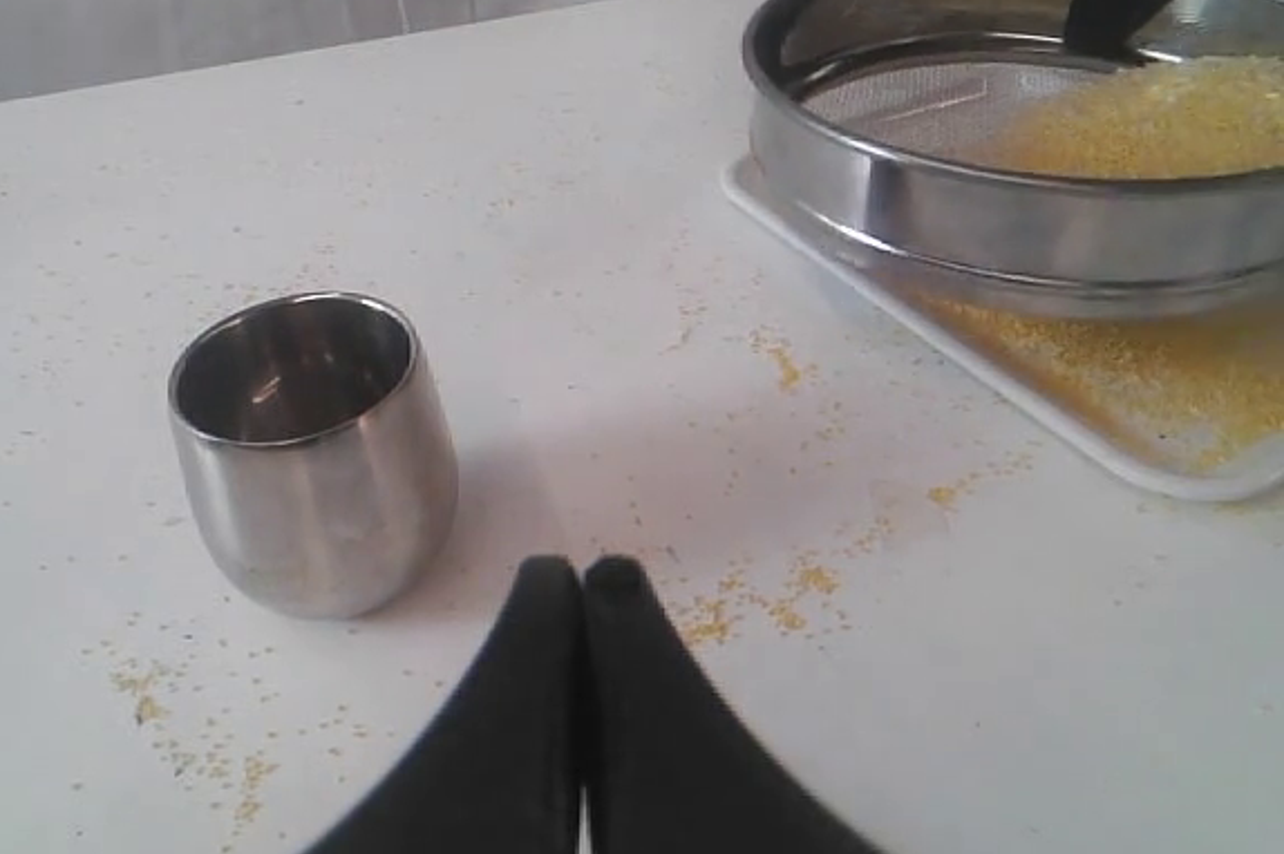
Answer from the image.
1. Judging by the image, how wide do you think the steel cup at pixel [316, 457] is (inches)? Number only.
2.7
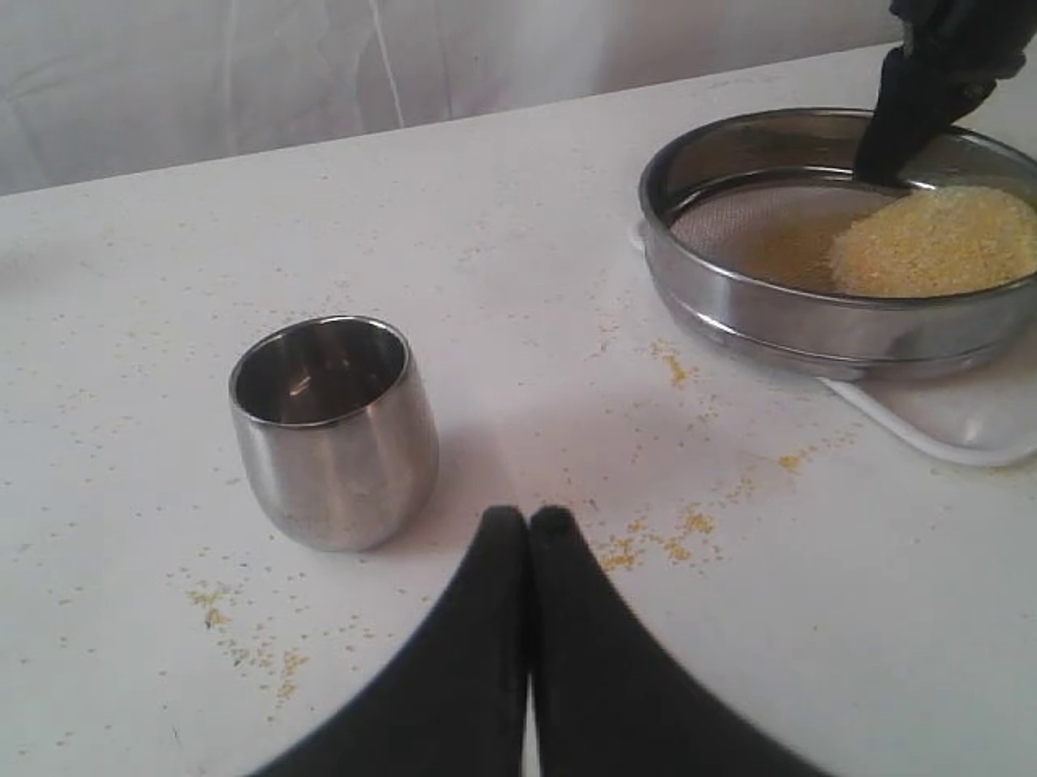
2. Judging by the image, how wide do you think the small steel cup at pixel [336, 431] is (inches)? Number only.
2.7
